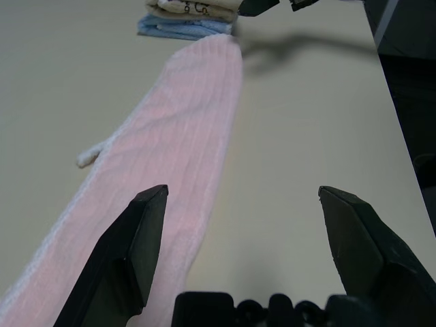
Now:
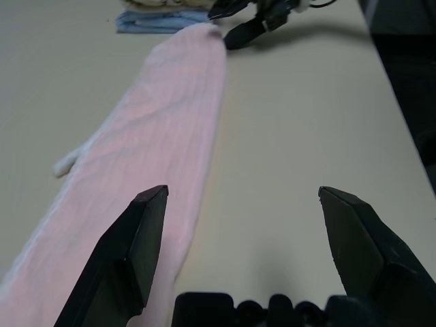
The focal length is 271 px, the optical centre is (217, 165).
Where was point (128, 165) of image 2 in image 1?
[148, 162]
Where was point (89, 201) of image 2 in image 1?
[112, 193]
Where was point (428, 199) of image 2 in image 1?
[424, 215]
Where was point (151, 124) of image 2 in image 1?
[171, 125]
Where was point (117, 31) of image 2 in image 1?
[138, 33]
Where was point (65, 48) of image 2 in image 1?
[88, 45]
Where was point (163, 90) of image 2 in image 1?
[183, 95]
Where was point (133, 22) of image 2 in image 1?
[155, 26]
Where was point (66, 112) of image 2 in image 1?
[90, 107]
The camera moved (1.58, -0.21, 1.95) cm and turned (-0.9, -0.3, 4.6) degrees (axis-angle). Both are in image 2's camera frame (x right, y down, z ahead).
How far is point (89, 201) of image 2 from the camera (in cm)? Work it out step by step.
Same point in image 1: (112, 193)
Lens distortion: small
Without the rotation = (112, 193) rotated by (0.9, 0.3, -4.6) degrees = (116, 197)
Shift in x = 116 - 89 = 27 px
Pixels from centre = 116 - 217 = -101 px
Depth = (focal length * move right - pixels from centre * move ahead) / shift = (271 * 1.58 - (-101) * 1.95) / 27 = (428.18 - (-196.95)) / 27 = 625.13 / 27 = 23.2 cm
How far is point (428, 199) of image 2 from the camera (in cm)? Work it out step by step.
Same point in image 1: (424, 215)
Lens distortion: small
Without the rotation = (424, 215) rotated by (0.9, 0.3, -4.6) degrees = (429, 194)
Shift in y = 194 - 199 = -5 px, too small to triangulate
Depth by eye ~ 21.0 cm
